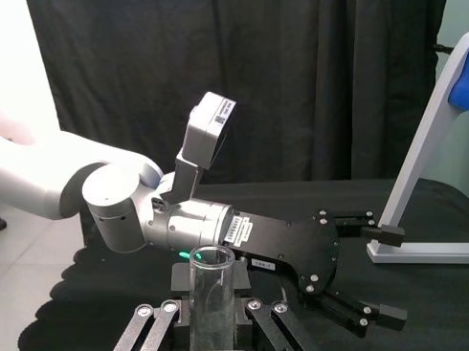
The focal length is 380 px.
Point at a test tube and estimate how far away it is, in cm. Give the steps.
Pixel: (209, 322)
Endpoints: (189, 298), (234, 298)
Apparent size = 234 - 189 = 45 px
Physical size: about 1.7 cm
Distance = focal length * physical size / apparent size = 380 * 1.7 / 45 = 14.4 cm
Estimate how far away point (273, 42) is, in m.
1.091
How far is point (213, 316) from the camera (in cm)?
14.2
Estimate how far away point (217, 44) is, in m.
1.141
